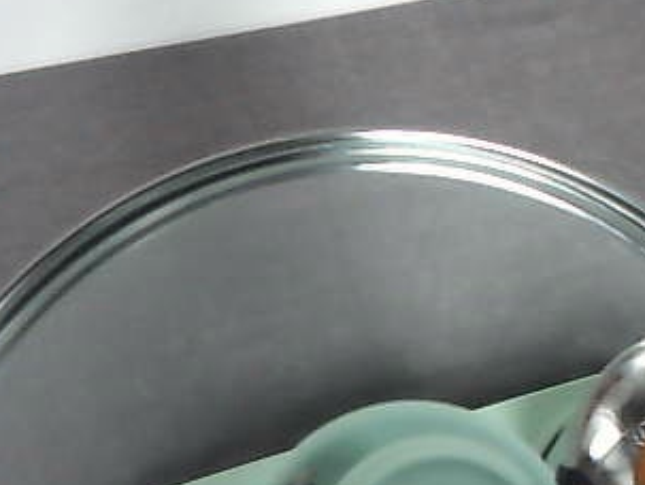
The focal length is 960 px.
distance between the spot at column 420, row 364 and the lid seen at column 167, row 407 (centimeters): 13.5
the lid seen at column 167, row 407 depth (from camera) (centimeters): 51.1
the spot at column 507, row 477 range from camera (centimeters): 10.8
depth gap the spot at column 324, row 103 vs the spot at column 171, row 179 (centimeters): 46.2
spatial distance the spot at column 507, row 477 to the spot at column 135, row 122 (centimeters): 54.7
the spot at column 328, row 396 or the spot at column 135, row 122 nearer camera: spot at column 328, row 396
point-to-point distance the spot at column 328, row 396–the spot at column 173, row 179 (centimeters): 34.6
